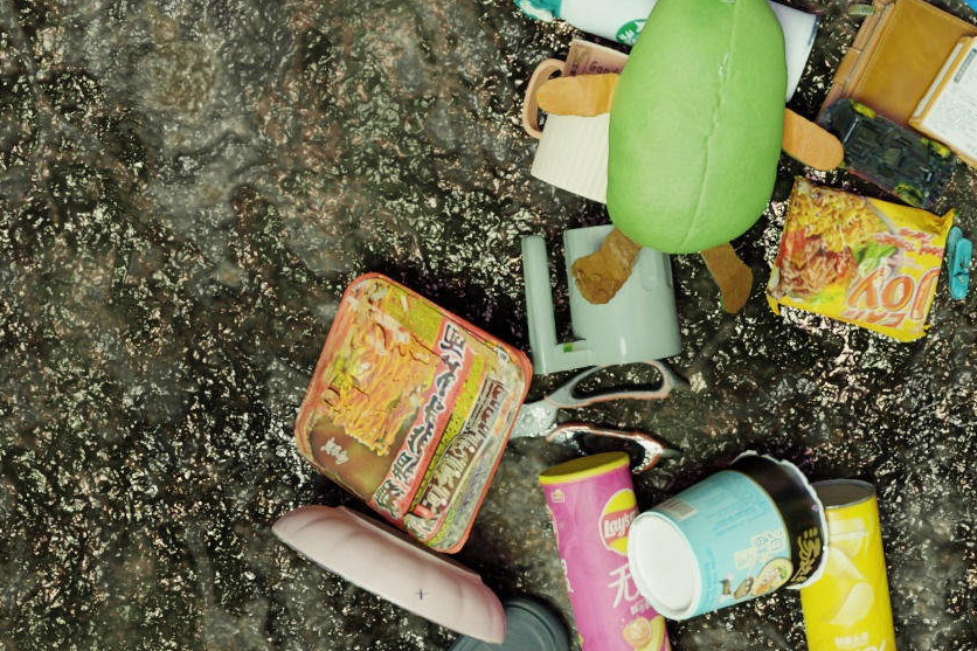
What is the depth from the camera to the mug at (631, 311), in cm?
80.7
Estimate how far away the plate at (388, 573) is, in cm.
80.9
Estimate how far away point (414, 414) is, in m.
0.783
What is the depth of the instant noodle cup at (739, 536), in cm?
79.1
